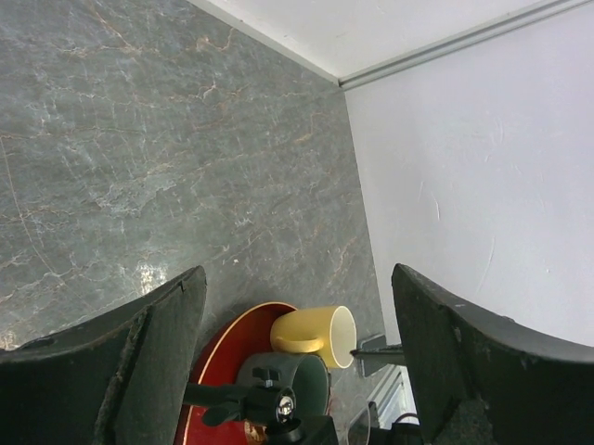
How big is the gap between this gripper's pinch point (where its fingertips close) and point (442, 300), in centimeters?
6.3

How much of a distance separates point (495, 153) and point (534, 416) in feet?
2.79

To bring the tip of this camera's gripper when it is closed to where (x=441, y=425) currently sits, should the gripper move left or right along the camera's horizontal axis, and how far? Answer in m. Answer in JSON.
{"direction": "right", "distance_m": 0.039}

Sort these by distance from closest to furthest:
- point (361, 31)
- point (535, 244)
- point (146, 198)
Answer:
point (146, 198) < point (361, 31) < point (535, 244)

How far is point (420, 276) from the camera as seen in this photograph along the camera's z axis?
12.6 cm

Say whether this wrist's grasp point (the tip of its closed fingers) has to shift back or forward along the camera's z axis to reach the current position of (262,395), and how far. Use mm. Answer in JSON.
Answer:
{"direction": "forward", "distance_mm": 96}

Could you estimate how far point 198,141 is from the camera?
45.4 centimetres

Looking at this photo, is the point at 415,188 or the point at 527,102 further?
the point at 415,188

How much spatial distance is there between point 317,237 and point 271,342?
0.24 metres

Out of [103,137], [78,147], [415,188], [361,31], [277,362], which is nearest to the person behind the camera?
[78,147]

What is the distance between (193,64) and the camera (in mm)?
466

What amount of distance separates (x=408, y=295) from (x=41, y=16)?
0.39 metres

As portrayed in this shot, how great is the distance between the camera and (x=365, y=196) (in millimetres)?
927

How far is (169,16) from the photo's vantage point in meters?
0.44

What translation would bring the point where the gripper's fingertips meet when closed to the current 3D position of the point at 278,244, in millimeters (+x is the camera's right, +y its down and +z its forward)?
(-35, 13, 421)

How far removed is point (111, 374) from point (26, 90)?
0.32m

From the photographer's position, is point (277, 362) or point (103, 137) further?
point (277, 362)

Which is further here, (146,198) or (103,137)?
(146,198)

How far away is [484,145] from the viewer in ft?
2.64

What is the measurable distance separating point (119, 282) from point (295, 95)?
48.3 cm

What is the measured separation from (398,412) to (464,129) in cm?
70.4

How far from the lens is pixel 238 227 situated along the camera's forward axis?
0.50 meters

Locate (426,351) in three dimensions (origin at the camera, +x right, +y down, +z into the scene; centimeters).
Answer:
(3.7, 3.8, 10.7)

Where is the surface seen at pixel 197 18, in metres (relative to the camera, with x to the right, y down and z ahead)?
(-0.141, -0.277, 0.484)

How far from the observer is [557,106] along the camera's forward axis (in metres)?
0.73

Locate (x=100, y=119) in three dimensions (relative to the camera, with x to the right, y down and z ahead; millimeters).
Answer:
(-194, -101, 348)

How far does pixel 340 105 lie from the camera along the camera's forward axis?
2.855ft
